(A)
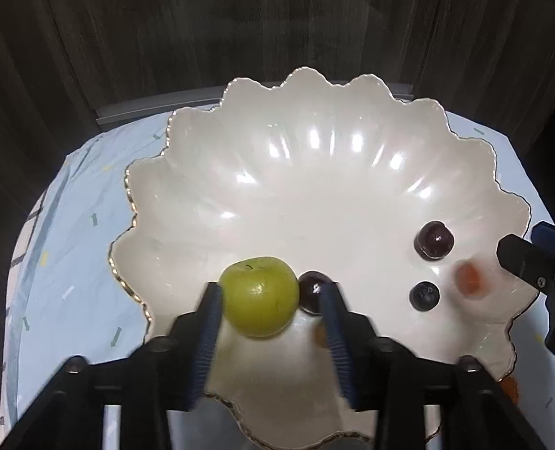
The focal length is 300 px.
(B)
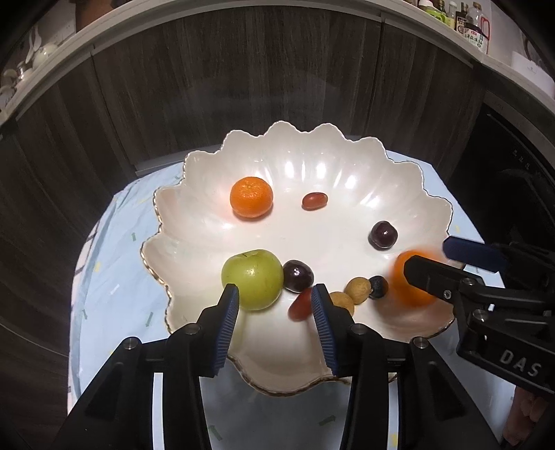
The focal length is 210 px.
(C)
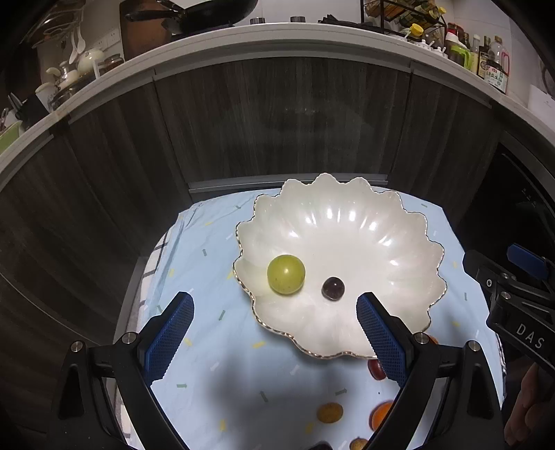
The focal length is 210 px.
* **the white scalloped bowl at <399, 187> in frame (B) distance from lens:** 21.4 cm
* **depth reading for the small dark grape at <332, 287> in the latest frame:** 25.2 cm
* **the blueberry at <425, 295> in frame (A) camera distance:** 18.0 cm
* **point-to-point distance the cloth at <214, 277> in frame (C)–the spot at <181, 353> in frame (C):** 12.3 cm
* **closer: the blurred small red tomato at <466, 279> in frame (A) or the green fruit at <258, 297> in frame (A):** the green fruit
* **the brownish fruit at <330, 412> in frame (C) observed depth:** 16.0 cm
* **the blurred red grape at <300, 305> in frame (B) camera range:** 15.8 cm
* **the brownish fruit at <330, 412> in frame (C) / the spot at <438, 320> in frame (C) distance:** 20.0 cm
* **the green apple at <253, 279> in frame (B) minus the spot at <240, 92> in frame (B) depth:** -20.2 cm
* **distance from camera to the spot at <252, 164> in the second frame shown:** 24.4 cm
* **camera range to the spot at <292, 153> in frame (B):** 25.2 cm
